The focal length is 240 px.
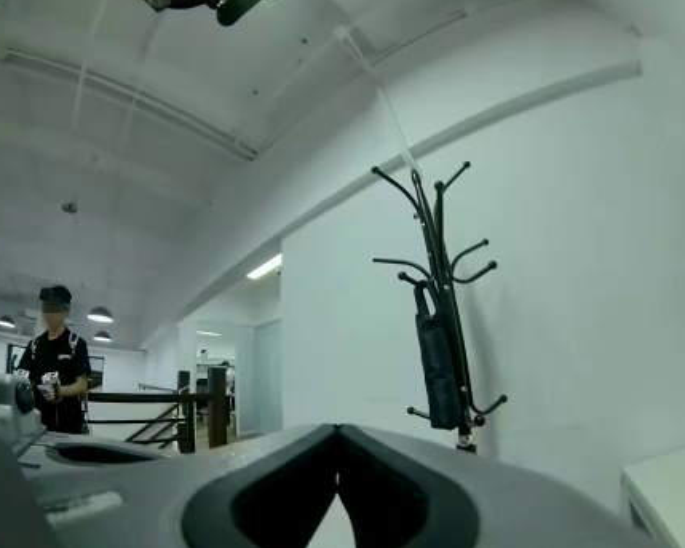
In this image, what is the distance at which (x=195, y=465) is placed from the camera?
6.1 cm

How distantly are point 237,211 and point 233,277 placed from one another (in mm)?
749

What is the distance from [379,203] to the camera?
1331mm

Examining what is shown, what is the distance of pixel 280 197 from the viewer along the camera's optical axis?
1.999 meters

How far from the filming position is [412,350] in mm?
938

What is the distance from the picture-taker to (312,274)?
151.3 cm

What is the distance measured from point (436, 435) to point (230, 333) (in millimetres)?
5162

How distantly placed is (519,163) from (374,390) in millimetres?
1181

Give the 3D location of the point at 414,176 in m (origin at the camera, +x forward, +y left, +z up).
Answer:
(0.796, -0.247, 0.339)

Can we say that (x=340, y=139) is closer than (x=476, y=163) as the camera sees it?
No

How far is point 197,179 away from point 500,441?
4.170 meters

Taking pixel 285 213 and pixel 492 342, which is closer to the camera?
pixel 492 342

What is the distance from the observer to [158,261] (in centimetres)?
473.0

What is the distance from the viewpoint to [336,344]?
3.982 ft

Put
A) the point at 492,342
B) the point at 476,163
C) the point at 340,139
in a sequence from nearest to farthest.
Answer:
the point at 492,342 < the point at 476,163 < the point at 340,139

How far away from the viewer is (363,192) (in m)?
1.445

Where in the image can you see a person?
[56, 373]

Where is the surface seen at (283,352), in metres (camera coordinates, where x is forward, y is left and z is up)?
(1.473, 0.383, -0.502)

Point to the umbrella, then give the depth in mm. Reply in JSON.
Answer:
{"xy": [439, 363], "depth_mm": 501}
